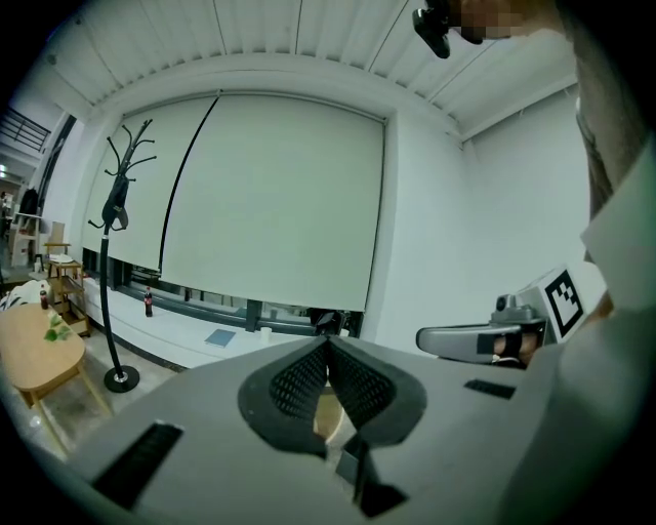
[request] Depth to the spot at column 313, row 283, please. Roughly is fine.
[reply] Roughly 1154 mm.
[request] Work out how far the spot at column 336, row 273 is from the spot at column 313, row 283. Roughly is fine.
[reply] Roughly 198 mm.
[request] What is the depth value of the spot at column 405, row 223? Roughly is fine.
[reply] Roughly 1077 mm.
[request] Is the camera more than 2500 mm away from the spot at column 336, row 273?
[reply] Nope.
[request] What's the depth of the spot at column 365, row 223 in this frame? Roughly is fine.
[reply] Roughly 1226 mm.
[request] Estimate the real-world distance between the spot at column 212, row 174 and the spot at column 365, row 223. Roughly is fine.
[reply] Roughly 1298 mm.
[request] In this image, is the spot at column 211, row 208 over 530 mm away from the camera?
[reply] Yep.
